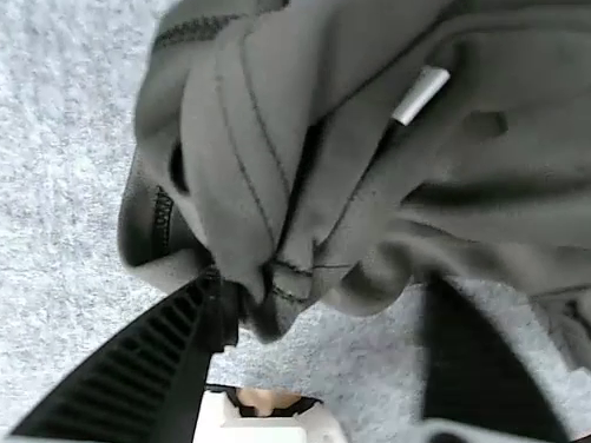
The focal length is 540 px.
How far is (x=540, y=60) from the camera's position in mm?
133

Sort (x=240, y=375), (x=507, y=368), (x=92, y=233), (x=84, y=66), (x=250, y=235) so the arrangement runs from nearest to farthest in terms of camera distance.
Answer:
(x=507, y=368) < (x=250, y=235) < (x=84, y=66) < (x=92, y=233) < (x=240, y=375)

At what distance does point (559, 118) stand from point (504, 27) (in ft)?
0.097

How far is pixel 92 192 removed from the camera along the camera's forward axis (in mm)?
185

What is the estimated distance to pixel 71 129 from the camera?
0.169 meters

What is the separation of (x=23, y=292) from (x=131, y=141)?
90mm

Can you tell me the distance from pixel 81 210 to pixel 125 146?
0.033 m

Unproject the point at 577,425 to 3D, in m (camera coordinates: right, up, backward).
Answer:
(0.147, -0.106, -0.297)

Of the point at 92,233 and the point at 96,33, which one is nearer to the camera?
the point at 96,33

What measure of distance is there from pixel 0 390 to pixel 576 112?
10.59 inches

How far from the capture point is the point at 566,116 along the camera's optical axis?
0.465ft

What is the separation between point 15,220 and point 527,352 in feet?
0.739

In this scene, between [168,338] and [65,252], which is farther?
[65,252]

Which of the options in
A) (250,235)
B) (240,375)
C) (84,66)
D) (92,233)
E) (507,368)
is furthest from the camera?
(240,375)

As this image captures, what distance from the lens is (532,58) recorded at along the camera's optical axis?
0.433 feet

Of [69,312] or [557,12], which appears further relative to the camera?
[69,312]

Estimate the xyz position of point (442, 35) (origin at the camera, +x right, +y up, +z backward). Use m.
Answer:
(0.034, 0.044, -0.127)

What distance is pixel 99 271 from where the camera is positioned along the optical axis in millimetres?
210

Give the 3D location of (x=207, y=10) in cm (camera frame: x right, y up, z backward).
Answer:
(-2.2, 5.4, -13.3)

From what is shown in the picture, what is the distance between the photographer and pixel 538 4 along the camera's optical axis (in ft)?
0.428

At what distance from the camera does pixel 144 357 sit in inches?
3.86

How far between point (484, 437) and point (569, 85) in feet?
0.314

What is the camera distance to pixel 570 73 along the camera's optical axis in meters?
0.135
